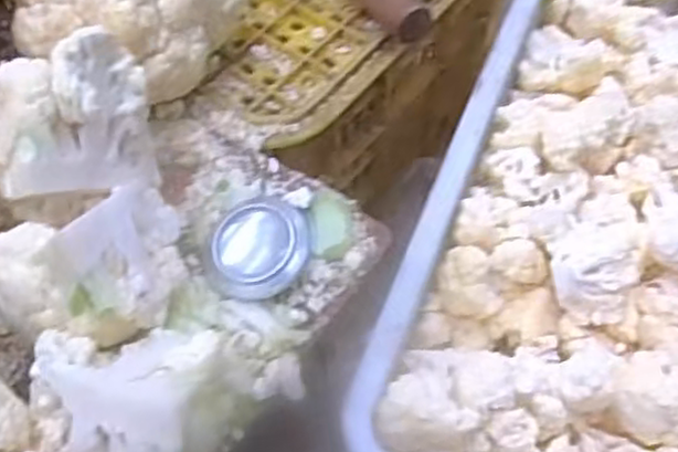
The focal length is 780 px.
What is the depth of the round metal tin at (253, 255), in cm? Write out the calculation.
Edges: (259, 197), (259, 301)
Physical size ≈ 6.0 cm
Apparent size = 301 - 197 = 104 px
Distance from the camera = focal length * physical size / apparent size = 780 * 6.0 / 104 = 45.0 cm
